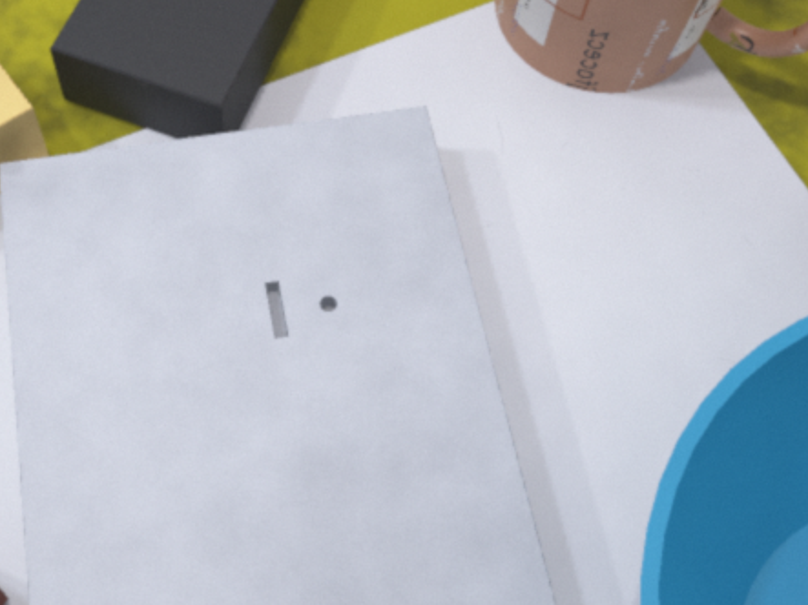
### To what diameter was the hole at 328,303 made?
approx. 0.006 m

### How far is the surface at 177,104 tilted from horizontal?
approx. 90 degrees

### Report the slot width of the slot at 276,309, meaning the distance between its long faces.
approx. 0.005 m

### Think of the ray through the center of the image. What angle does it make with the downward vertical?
approx. 26 degrees

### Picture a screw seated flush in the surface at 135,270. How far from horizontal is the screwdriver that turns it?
approx. 90 degrees

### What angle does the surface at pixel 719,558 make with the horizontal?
approx. 53 degrees

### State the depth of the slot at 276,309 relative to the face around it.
approx. 0.008 m

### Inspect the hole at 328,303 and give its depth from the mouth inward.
approx. 0.008 m

